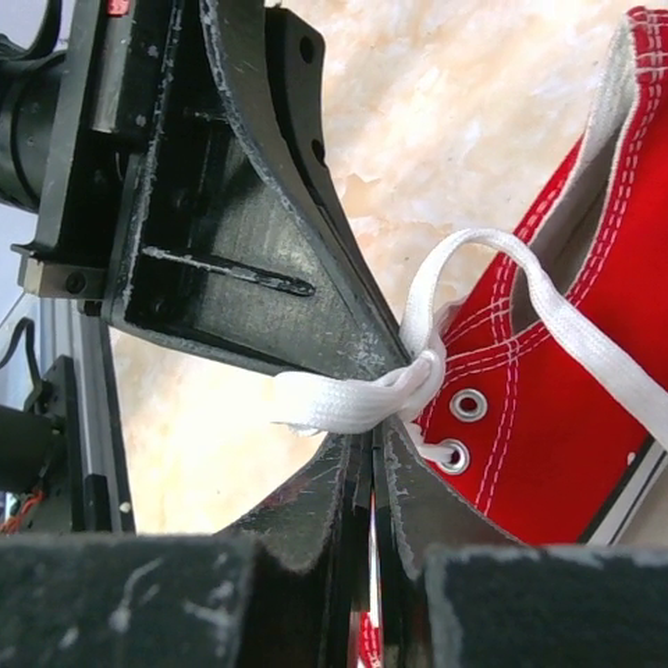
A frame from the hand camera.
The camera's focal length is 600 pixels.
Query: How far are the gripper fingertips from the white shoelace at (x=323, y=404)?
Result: The white shoelace at (x=323, y=404) is 0.026 metres away.
